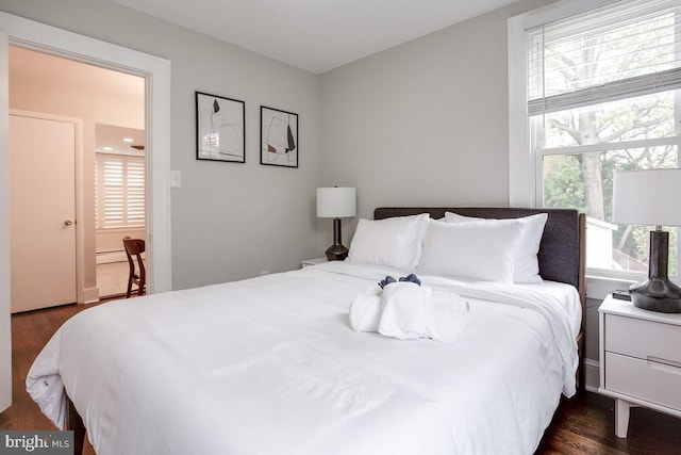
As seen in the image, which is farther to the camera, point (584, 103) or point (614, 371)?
point (584, 103)

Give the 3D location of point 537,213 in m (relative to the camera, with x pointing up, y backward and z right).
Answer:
(0.09, -2.27, 1.26)

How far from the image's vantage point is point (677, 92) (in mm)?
1942

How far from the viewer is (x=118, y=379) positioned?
1.09m

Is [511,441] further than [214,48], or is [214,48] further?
[214,48]

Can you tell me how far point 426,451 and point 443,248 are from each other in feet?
5.27

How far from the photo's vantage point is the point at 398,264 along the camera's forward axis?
100 inches

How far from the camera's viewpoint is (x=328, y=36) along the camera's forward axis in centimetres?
302

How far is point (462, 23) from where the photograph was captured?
9.02 ft

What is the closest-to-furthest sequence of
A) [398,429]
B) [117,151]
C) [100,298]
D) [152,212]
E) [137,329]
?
[398,429] < [137,329] < [152,212] < [100,298] < [117,151]

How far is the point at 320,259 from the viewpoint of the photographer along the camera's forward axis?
3.62m

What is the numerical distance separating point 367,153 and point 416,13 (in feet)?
4.05

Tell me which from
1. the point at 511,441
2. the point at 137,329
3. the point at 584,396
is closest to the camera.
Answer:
the point at 511,441

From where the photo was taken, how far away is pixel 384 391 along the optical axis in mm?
871

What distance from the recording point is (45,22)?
2215 millimetres

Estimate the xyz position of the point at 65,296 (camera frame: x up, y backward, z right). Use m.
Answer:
(-0.82, -4.22, -3.25)

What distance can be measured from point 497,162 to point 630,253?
973 mm

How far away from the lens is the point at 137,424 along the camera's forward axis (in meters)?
0.95

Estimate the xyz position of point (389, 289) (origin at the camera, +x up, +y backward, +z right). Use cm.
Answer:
(-24, -139, 19)

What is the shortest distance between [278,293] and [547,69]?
2.28 m

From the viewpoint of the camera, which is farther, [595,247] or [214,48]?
[214,48]

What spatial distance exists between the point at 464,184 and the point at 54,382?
272cm

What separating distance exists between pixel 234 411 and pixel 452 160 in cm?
252
